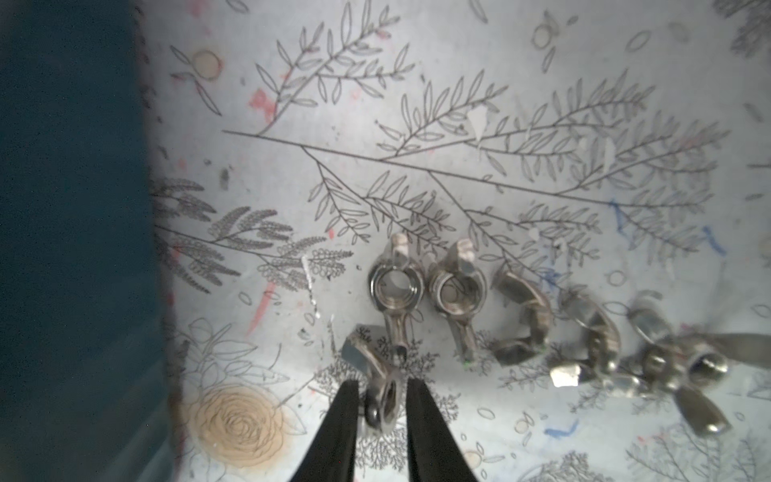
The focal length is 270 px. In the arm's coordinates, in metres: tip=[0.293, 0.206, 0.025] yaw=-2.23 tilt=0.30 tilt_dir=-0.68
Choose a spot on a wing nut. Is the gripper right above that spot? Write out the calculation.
Wing nut: at (381, 400)
Where the gripper would land: (383, 395)
Offset right in the image ≈ -0.001 m
Offset up in the image ≈ 0.000 m
Image right, in the arm's axes = (cos(yaw), sin(yaw)) = (cos(-2.23), sin(-2.23)) = (-0.612, -0.790)
Image up, in the arm's axes = (-sin(yaw), cos(yaw)) = (0.790, -0.612)
Move = offset right × image right + offset up × image up = -0.001 × (-0.612, -0.790) + 0.000 × (0.790, -0.612) = (0.001, 0.001) m
New position = tip + move = (0.293, 0.206) + (0.001, 0.001) = (0.294, 0.207) m
Length of the move = √(0.001² + 0.001²) = 0.001 m
Lined up (within 0.02 m)? 0.001 < 0.02, so yes
